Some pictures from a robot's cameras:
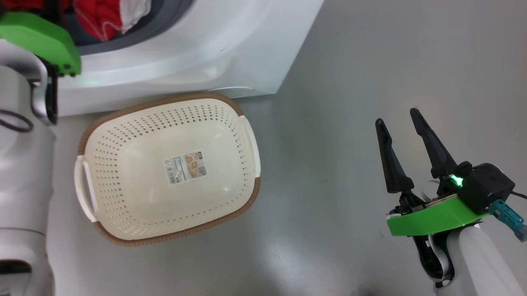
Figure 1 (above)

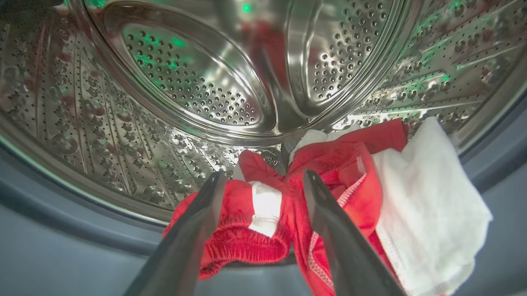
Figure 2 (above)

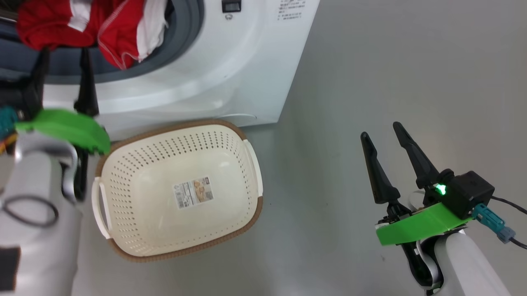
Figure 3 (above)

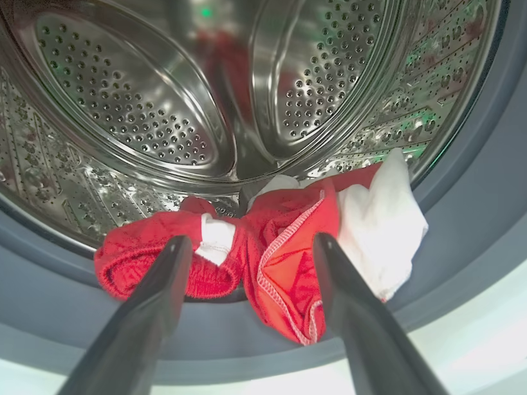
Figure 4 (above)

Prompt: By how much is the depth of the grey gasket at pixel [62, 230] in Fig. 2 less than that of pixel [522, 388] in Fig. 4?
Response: 5.1 cm.

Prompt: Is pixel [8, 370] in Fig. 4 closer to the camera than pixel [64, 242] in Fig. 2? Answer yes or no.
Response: No.

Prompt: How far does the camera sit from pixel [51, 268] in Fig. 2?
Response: 11.3 cm.

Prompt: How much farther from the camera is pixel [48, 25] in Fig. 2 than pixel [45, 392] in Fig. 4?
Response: 3.9 cm.

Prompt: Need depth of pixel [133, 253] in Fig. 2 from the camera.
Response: 15.6 cm.

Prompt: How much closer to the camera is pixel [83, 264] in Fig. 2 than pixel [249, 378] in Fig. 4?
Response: 5.4 cm.

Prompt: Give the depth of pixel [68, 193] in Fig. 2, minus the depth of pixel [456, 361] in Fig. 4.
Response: -2.7 cm.

